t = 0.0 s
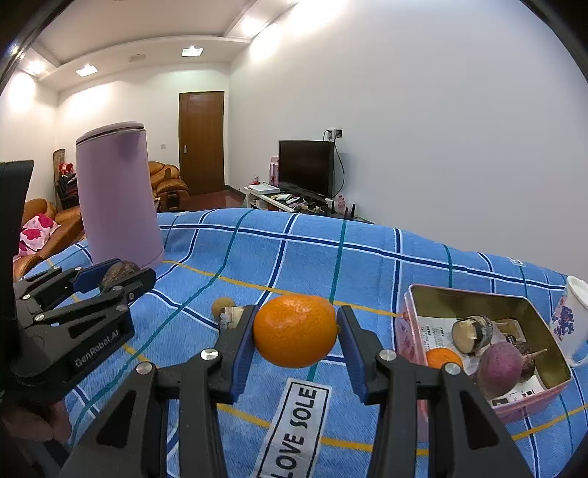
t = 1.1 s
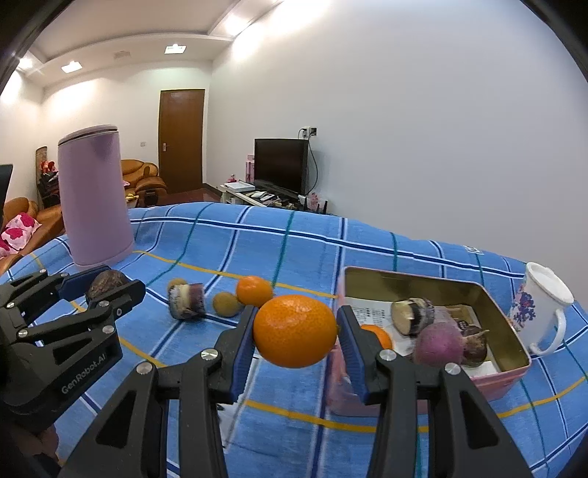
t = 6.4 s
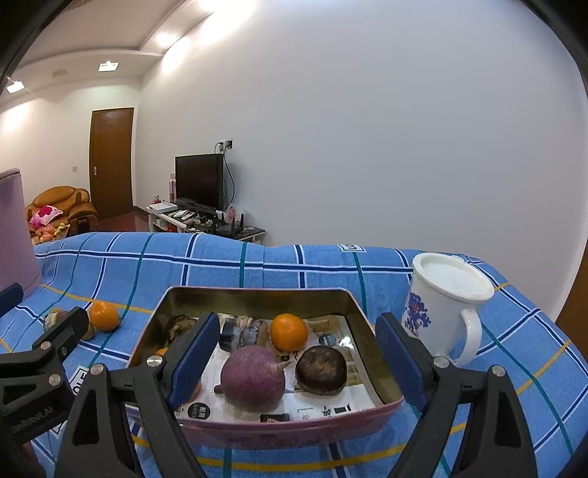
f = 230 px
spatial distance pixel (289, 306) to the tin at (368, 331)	9.3 cm.
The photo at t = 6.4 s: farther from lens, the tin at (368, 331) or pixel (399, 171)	Pixel (399, 171).
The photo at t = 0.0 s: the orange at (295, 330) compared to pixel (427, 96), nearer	The orange at (295, 330).
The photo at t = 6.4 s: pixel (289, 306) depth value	24.8 cm.
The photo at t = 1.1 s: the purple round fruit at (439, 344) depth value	14.6 cm.
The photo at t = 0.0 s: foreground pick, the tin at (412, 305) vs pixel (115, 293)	Pixel (115, 293).
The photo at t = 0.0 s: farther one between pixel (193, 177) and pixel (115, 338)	Pixel (193, 177).
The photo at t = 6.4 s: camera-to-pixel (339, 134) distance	111.0 cm.
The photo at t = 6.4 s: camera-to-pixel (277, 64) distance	116.5 cm.
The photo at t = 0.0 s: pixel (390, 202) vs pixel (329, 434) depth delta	126.1 cm.
